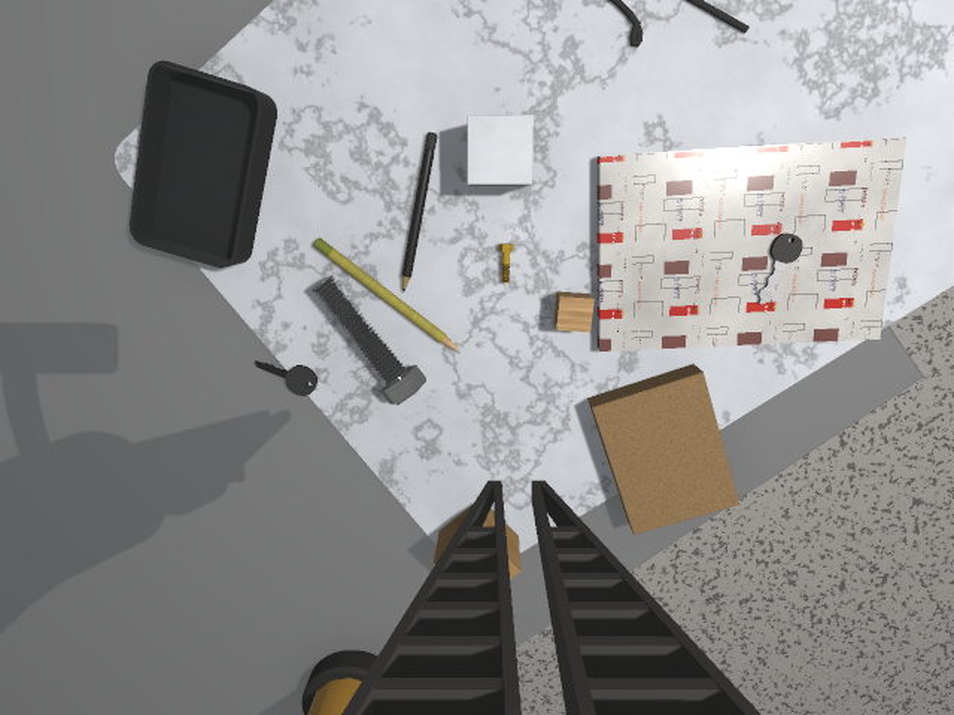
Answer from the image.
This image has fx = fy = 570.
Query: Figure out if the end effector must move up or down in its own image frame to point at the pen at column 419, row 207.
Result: up
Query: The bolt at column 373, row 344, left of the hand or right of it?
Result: left
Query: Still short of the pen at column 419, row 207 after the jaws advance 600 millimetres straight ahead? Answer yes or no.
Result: no
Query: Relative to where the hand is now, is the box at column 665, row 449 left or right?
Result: right
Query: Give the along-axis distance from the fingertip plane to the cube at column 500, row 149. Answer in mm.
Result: approx. 236 millimetres
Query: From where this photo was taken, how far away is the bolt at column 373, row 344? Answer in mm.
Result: approx. 425 millimetres
